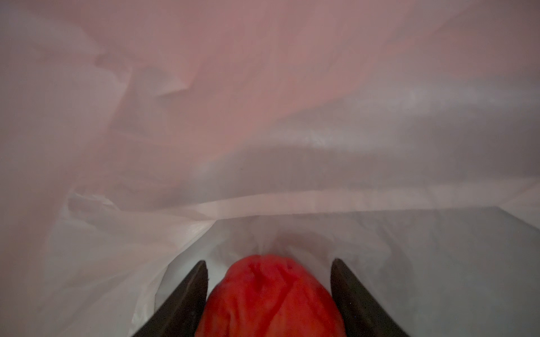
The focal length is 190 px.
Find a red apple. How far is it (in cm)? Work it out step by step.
Position in the image: (269, 300)
Edges: (209, 295), (330, 295)
Size in the image = 330 - 209 = 121 px
Physical size ~ 5.1 cm
Distance from the camera = focal length * physical size / size in the image = 190 * 5.1 / 121 = 8.0 cm
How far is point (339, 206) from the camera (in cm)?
11.4
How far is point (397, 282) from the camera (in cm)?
10.1
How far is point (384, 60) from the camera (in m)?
0.116
